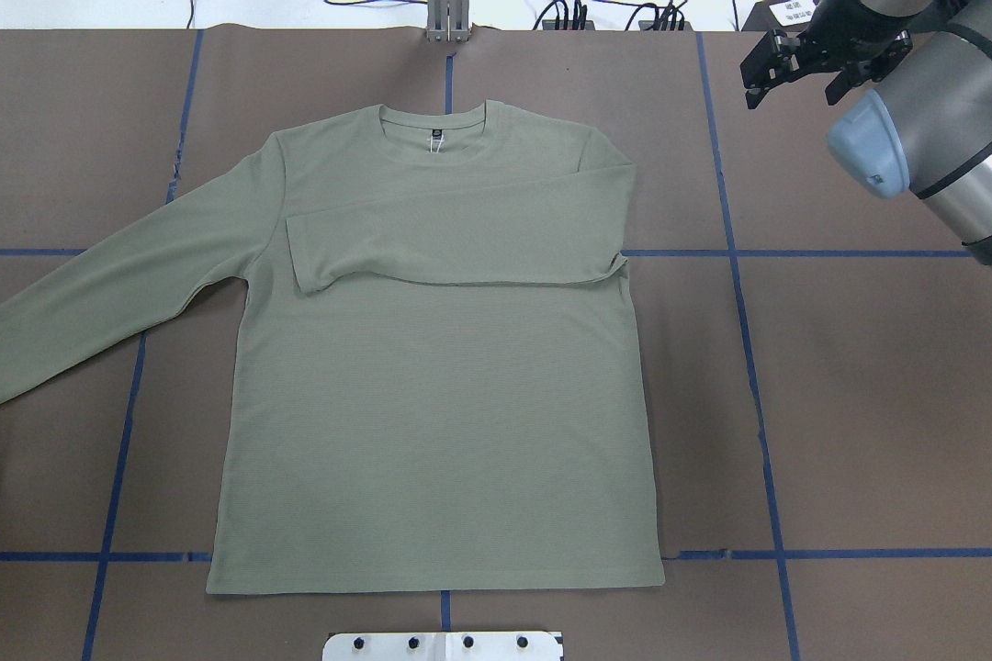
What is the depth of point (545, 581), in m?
0.743
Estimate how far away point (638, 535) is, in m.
0.762
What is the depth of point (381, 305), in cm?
86.4
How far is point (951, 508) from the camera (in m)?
0.789
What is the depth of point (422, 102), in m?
0.986
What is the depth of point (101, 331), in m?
0.848
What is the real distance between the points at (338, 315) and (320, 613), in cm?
36.6
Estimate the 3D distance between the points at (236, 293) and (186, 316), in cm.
7.2
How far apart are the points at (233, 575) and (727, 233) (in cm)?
78.1
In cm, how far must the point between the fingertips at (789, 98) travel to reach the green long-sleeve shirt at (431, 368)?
52.4
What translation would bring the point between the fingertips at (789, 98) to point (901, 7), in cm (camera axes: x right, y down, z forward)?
0.0, -0.9, -18.4
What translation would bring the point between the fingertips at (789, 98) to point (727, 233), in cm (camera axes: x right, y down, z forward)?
0.8, 12.3, 19.0
